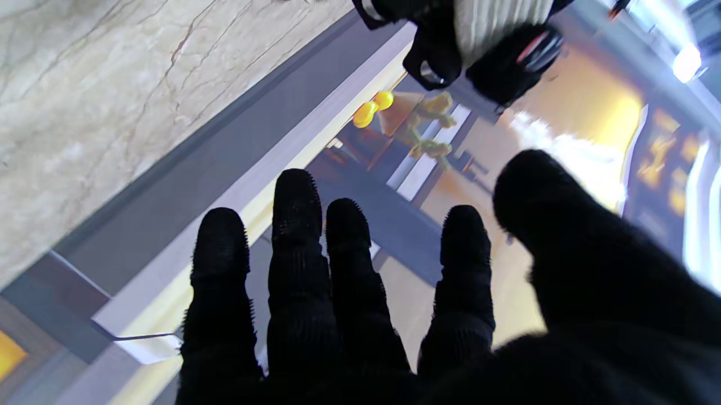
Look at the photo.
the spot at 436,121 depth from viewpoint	51.7 cm
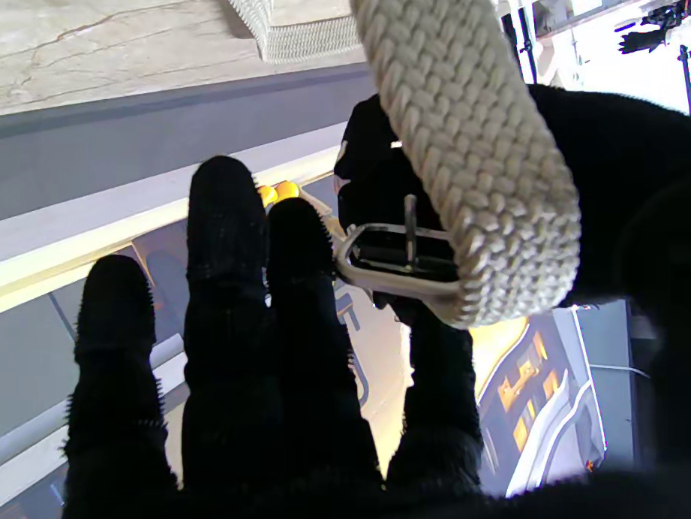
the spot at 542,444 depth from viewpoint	92.2 cm
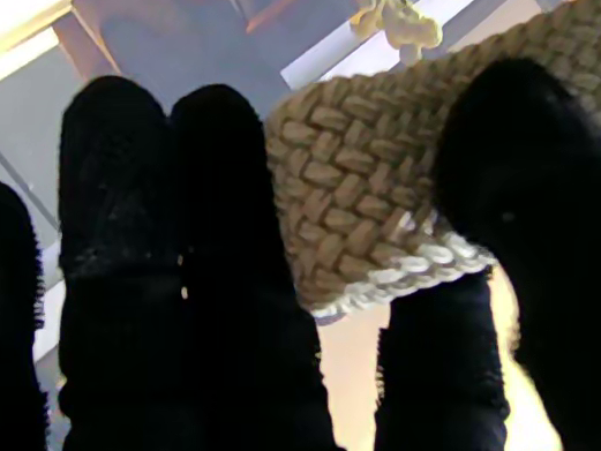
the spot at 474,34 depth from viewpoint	47.7 cm
